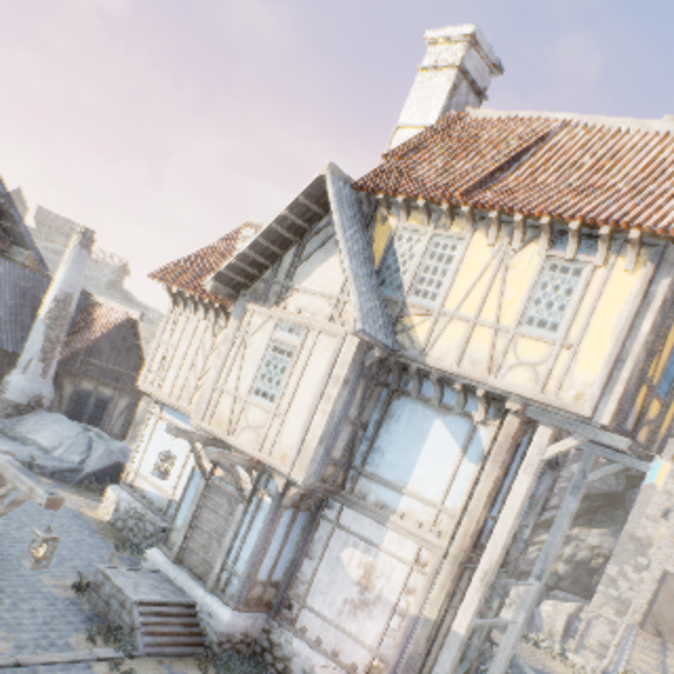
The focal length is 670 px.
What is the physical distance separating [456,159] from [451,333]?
422 cm

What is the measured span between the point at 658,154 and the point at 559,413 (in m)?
5.42

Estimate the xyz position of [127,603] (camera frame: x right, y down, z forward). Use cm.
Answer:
(-402, 512, 1228)

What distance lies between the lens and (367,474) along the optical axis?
1322 cm

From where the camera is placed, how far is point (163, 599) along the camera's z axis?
12.8m

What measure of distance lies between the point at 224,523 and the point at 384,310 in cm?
556

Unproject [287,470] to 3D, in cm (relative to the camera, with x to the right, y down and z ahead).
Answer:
(-96, 267, 1297)

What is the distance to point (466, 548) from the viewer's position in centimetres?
1140

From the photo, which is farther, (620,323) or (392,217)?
(392,217)

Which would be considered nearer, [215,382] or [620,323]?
[620,323]

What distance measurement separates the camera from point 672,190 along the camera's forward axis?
37.9 feet

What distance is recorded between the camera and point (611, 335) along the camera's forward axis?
10813 mm

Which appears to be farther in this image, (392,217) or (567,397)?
(392,217)

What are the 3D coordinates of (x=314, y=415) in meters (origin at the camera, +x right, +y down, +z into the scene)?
(-0.42, 1.60, 13.07)

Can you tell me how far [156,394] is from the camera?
18.7 m

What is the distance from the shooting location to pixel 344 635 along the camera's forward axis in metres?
12.3

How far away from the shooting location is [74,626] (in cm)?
1182

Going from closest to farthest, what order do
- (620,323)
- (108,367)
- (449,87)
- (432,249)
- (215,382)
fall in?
(620,323), (432,249), (215,382), (449,87), (108,367)

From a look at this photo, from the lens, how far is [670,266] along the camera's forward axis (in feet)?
35.3

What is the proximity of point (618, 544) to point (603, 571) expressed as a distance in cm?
272

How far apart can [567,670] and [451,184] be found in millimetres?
18421

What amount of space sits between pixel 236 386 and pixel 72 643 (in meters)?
6.12

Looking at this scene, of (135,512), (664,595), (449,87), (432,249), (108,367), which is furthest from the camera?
(664,595)
